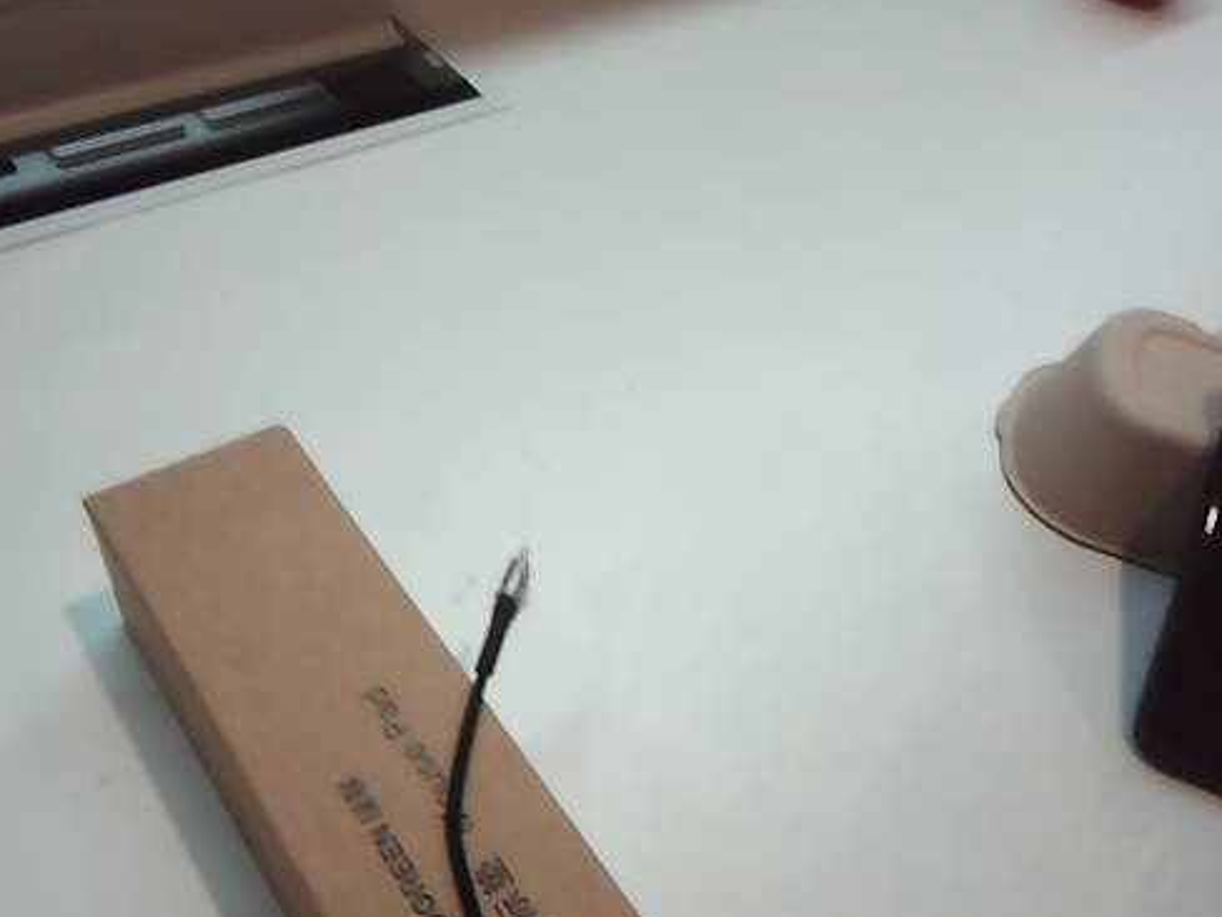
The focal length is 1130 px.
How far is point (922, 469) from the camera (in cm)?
47.7
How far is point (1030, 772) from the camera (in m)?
0.391
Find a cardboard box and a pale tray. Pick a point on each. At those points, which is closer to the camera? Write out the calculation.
Cardboard box: pixel (414, 828), depth ≈ 28.6 cm
Pale tray: pixel (1115, 429), depth ≈ 44.5 cm
Compare the depths: 28.6 < 44.5
Closer: cardboard box
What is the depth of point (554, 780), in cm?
37.2
